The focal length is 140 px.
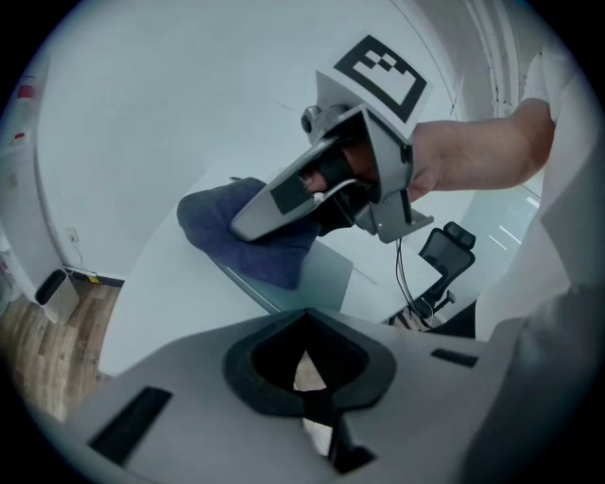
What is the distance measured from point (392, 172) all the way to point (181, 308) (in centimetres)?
18.7

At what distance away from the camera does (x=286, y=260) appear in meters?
0.135

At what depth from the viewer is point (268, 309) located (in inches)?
4.51

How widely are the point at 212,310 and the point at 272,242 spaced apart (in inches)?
3.06

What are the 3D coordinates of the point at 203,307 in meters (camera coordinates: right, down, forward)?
(-0.077, 0.052, 0.092)

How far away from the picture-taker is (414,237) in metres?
1.050

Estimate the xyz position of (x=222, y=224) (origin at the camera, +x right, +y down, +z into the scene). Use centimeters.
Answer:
(-7.6, -1.5, 12.5)

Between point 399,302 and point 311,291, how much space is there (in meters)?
0.181

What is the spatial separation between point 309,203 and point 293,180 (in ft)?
0.071

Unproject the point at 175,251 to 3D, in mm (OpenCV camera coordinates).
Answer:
(-131, 12, 118)

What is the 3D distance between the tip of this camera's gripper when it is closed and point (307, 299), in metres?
0.023

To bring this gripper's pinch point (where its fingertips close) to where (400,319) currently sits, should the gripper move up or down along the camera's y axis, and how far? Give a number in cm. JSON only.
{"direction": "down", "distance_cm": 54.6}

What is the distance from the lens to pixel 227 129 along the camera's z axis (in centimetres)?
38.7

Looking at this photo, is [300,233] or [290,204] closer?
[290,204]

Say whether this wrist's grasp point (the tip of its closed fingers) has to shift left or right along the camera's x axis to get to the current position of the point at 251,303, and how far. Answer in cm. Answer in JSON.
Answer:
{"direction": "left", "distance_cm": 5.2}

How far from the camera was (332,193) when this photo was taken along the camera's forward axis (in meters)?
0.111

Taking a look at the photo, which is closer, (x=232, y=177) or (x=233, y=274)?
(x=233, y=274)

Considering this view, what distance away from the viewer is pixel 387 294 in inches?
8.40

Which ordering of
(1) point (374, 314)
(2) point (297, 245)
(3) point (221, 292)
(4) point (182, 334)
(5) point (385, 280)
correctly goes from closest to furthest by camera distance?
(4) point (182, 334) < (3) point (221, 292) < (2) point (297, 245) < (1) point (374, 314) < (5) point (385, 280)

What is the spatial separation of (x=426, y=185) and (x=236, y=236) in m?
0.195

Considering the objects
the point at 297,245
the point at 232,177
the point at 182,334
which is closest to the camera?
the point at 182,334

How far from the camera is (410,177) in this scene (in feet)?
0.302

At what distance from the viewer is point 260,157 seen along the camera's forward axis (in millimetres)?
493

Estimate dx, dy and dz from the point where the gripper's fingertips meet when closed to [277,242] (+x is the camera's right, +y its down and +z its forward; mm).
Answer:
(-32, -52, 23)

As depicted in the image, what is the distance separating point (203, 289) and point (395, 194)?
0.189 m

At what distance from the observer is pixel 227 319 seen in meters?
0.094

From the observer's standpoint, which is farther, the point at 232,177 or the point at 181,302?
the point at 232,177
